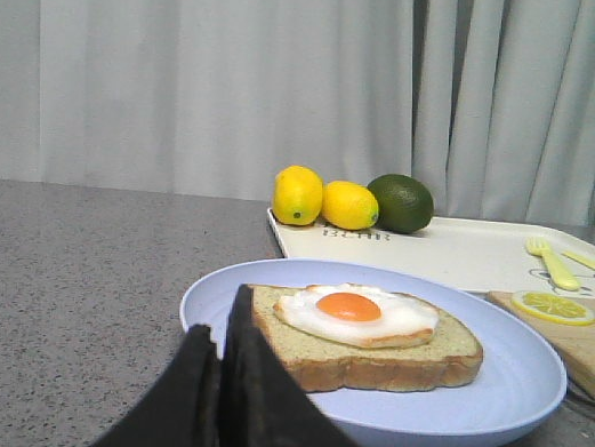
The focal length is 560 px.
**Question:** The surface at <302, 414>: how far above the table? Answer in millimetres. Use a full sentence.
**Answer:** Relative to the table, the height of the surface at <302, 414> is 125 millimeters.

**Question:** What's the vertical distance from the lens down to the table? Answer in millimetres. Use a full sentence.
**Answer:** The lens's height over the table is 173 millimeters.

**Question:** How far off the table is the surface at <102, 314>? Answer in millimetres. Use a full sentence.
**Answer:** Measured up from the table, the surface at <102, 314> is at 0 millimeters.

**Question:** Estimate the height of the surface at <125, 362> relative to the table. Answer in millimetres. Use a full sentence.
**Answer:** The surface at <125, 362> is 0 millimeters above the table.

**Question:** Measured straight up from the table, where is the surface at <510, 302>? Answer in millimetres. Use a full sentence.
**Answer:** Measured up from the table, the surface at <510, 302> is at 15 millimeters.

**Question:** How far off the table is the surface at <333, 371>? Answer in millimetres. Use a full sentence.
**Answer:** The surface at <333, 371> is 18 millimeters above the table.

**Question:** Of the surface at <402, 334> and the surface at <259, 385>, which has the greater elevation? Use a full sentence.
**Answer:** The one that's higher is the surface at <259, 385>.

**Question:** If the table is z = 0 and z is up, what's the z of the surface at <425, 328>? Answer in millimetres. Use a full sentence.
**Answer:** Measured up from the table, the surface at <425, 328> is at 33 millimeters.

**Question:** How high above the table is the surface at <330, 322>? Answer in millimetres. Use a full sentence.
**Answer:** Relative to the table, the height of the surface at <330, 322> is 33 millimeters.

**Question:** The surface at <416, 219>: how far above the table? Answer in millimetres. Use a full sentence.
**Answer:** The surface at <416, 219> is 22 millimeters above the table.

